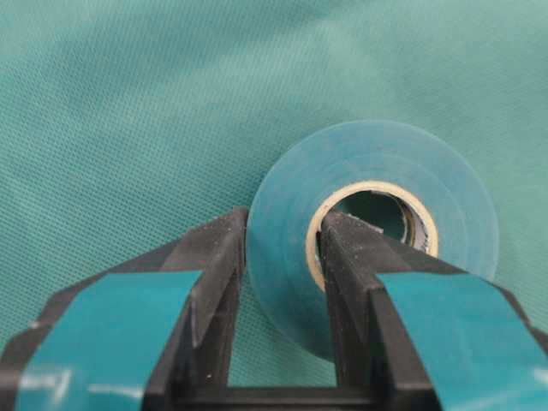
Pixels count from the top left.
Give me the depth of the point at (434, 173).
15.4 centimetres
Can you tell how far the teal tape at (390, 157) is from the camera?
15.4 centimetres
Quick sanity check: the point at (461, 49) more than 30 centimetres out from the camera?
nope
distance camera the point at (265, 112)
17.2 centimetres
